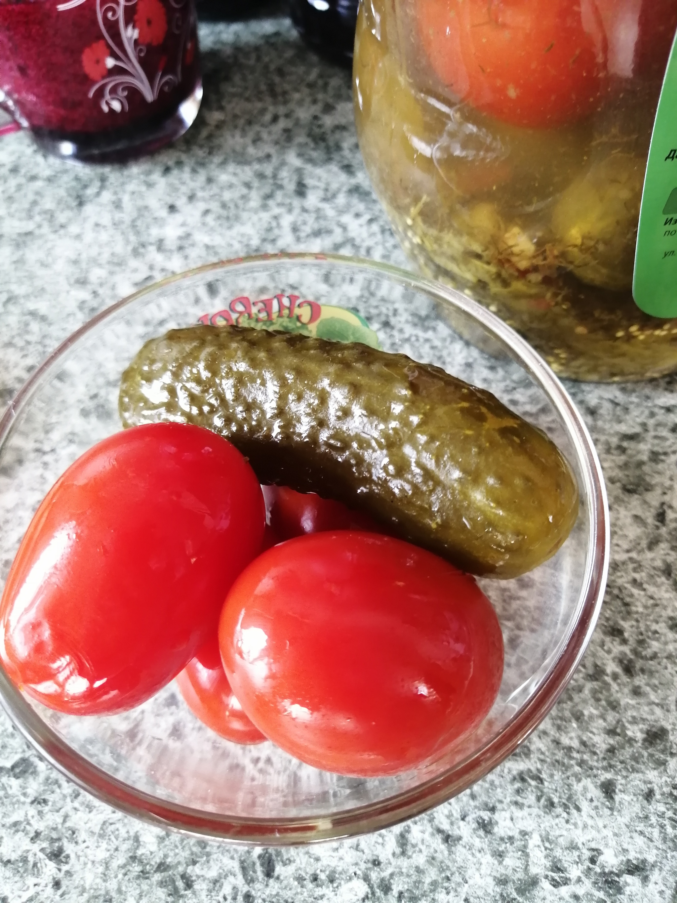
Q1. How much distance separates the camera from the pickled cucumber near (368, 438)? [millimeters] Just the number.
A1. 219

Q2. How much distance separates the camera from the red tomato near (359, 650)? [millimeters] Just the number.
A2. 192

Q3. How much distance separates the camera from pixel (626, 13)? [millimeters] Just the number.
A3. 189

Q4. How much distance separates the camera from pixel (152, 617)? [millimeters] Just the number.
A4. 199

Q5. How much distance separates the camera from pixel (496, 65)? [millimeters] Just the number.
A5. 202

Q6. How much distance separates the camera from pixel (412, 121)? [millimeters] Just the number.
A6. 221

